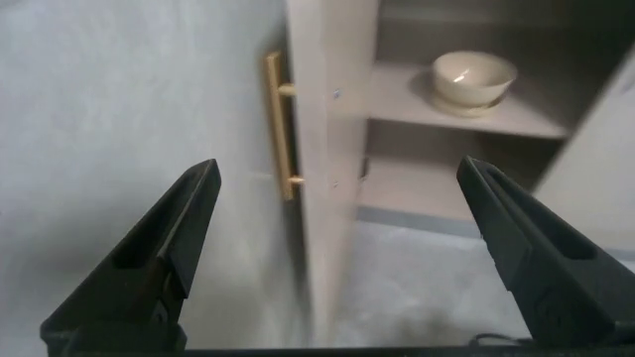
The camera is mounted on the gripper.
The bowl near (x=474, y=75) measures 14.9 centimeters across.
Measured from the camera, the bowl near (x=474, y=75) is 69.7 centimeters away.
